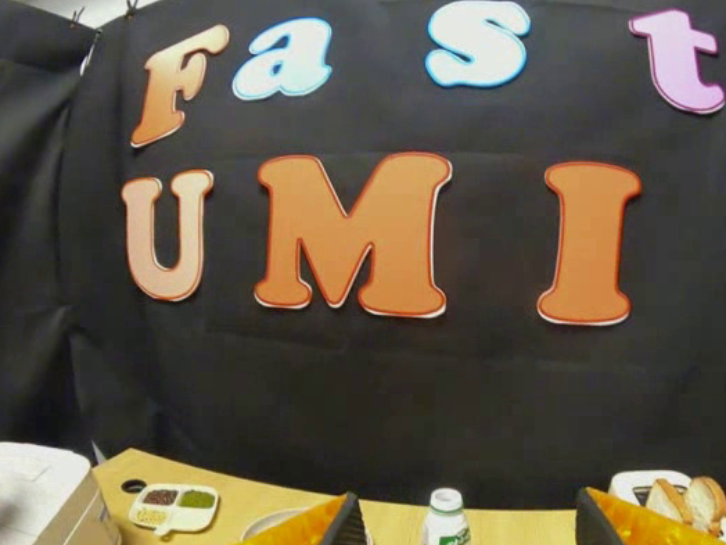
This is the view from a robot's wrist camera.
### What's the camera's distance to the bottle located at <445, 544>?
0.405 m

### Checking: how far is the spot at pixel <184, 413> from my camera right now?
0.915 m

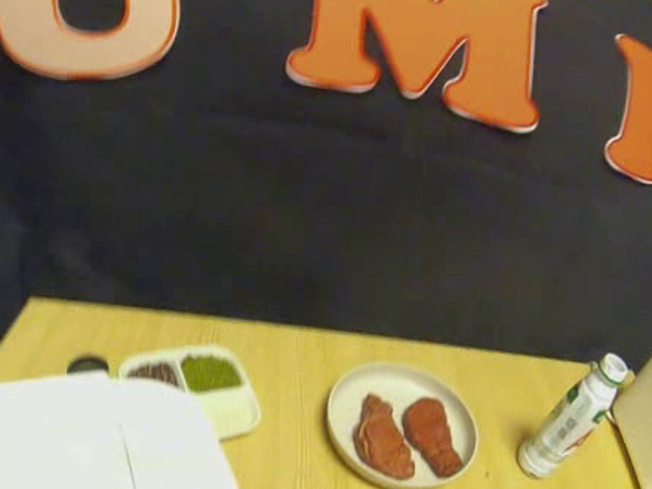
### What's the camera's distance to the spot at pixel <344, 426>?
0.537 m

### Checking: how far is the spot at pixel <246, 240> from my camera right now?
0.709 m

